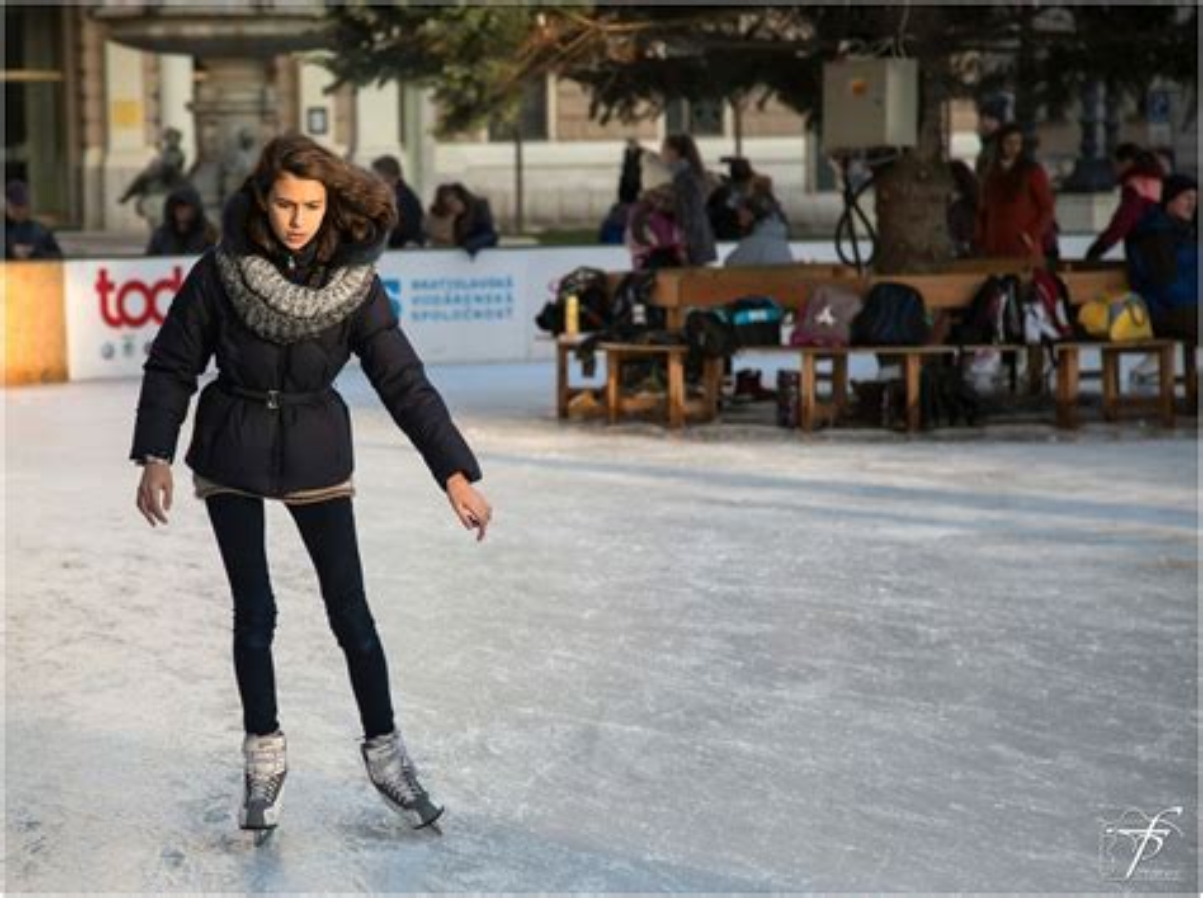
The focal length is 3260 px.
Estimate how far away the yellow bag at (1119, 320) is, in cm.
1714.1
